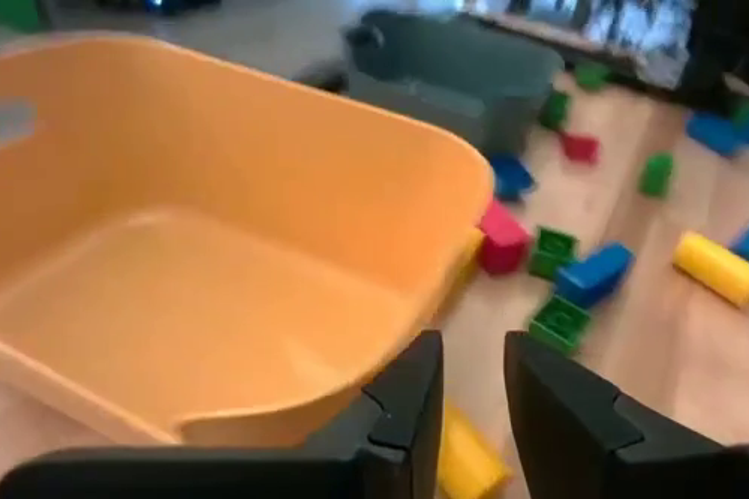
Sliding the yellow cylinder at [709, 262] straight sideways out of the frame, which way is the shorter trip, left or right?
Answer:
right
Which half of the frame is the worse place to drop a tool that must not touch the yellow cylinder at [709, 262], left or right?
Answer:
right
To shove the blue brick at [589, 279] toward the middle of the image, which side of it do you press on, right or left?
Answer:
right
